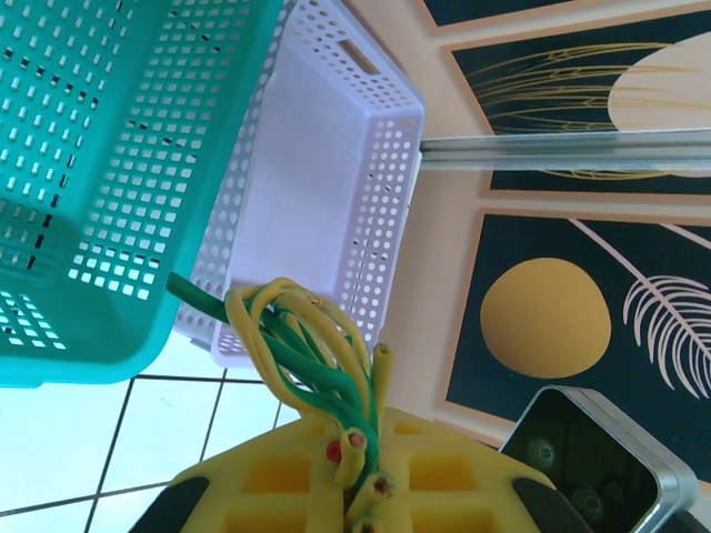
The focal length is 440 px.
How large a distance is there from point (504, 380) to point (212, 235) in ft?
1.584

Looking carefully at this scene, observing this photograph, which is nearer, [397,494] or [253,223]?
[397,494]

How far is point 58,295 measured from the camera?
0.967ft

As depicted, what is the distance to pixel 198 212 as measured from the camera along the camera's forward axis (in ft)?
0.929

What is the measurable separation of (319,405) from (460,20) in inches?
20.31

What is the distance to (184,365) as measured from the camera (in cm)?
41.3

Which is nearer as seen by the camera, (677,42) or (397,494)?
(397,494)

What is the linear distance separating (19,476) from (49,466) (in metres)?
0.018

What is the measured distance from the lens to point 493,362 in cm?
66.2

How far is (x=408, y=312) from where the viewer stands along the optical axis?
29.34 inches

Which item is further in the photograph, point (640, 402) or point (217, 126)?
point (640, 402)

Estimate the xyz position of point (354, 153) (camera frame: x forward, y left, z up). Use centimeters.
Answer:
(58.2, -0.2, 15.3)

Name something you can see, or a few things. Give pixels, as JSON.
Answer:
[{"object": "cables", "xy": [301, 350]}]

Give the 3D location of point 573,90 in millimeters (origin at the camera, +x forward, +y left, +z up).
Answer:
(549, -278, 225)

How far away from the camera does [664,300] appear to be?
56.5 centimetres

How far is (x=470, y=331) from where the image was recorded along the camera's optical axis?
691 mm

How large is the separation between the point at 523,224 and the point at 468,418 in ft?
1.017

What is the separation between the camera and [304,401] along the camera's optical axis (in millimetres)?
79
